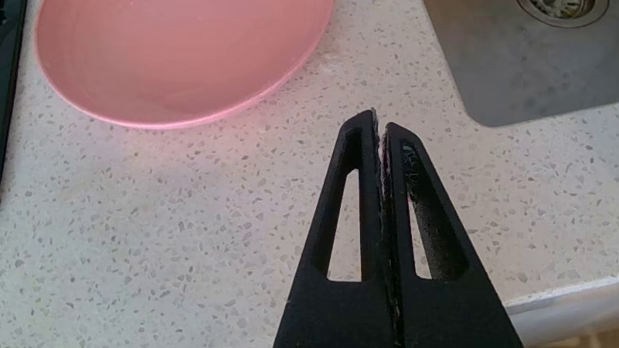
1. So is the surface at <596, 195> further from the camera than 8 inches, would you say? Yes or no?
Yes
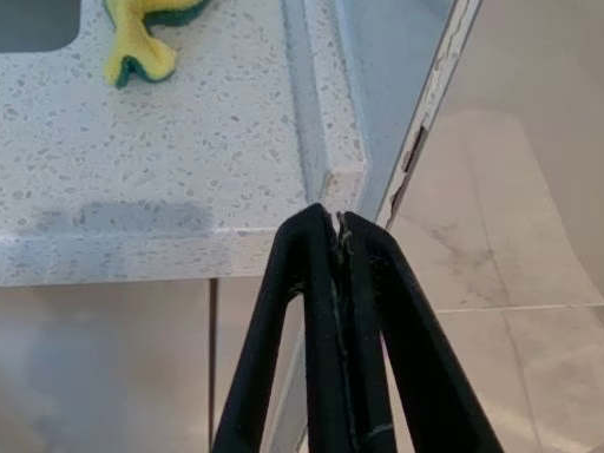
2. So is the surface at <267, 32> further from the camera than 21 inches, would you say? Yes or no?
No
